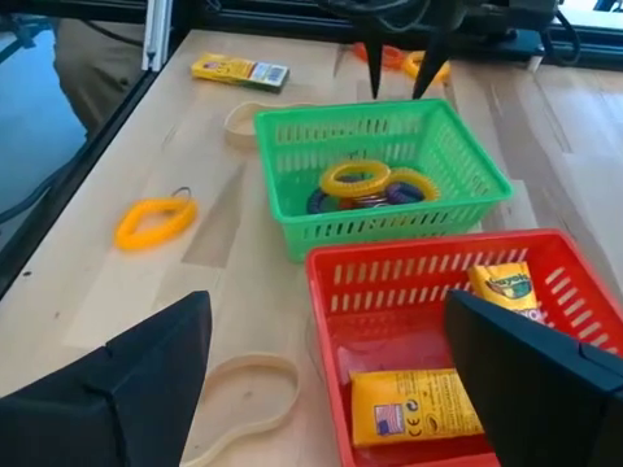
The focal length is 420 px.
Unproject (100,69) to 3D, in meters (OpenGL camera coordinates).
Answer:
(-0.464, 0.361, -0.902)

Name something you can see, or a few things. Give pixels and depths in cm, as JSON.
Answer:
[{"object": "red basket", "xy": [392, 265], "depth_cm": 24.0}]

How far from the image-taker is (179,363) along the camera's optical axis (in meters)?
0.081

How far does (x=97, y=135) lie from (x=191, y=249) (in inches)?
6.42

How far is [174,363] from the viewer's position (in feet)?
0.257

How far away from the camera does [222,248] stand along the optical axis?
0.294 m

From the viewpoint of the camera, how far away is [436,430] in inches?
7.82

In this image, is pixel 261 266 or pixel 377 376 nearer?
pixel 377 376

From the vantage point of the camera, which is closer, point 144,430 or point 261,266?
point 144,430

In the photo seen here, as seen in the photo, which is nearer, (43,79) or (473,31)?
(473,31)

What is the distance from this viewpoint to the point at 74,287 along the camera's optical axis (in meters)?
0.265

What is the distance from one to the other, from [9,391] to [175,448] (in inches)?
7.91

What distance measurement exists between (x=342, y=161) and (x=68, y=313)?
0.705 feet

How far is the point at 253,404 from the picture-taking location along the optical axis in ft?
0.741

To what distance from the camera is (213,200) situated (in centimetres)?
32.4

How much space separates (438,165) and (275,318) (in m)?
0.177

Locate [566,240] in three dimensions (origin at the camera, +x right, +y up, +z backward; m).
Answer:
(0.143, -0.004, -0.241)

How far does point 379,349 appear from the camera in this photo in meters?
0.249
